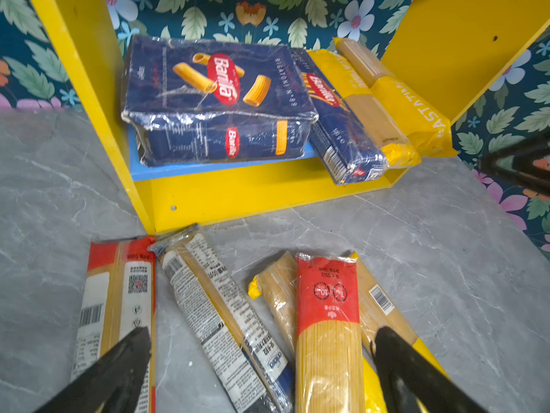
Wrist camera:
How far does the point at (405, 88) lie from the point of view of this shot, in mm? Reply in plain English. Looking through the camera, the point at (405, 88) is about 386 millimeters away.
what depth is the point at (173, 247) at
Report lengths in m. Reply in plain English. Along the camera's viewing axis, the point at (173, 247) is 0.331 meters out.
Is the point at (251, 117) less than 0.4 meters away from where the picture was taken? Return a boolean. true
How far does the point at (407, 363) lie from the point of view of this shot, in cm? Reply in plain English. The distance from the camera to the point at (407, 363) is 7.5 centimeters.
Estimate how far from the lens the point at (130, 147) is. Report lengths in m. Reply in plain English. In this image, the depth of the point at (130, 147) is roughly 0.264 meters.
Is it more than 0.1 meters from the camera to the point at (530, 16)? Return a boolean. true
